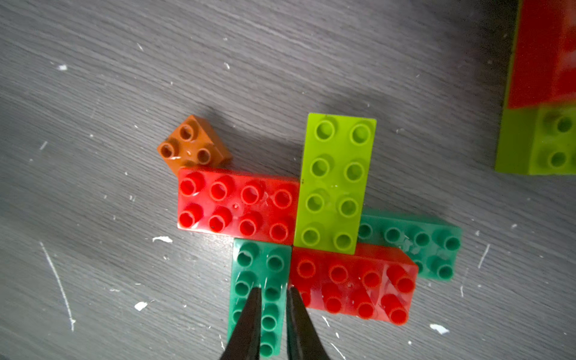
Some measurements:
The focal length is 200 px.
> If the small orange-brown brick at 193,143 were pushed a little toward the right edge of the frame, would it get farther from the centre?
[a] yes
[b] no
[b]
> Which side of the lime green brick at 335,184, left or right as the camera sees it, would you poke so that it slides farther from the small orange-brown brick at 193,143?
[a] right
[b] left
[b]
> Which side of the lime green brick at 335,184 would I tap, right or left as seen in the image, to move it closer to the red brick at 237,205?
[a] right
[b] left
[a]
